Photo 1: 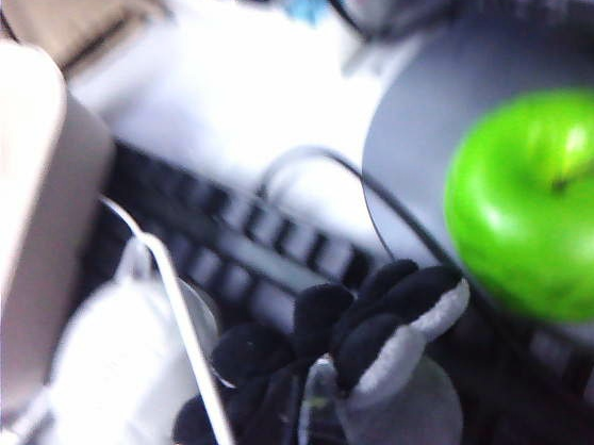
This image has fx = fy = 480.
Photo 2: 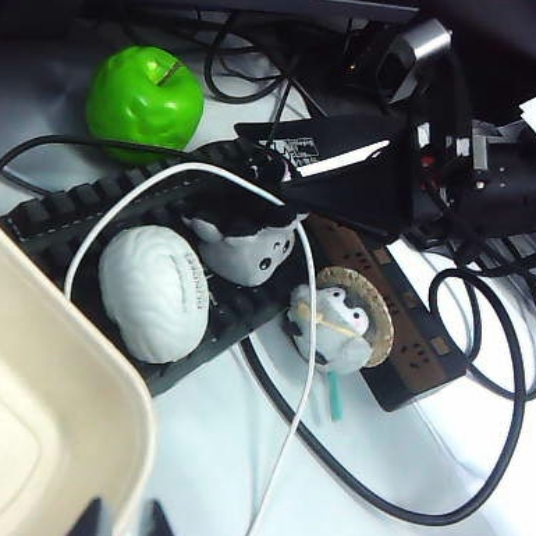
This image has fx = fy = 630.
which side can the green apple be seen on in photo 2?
left
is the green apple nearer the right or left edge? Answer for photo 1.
right
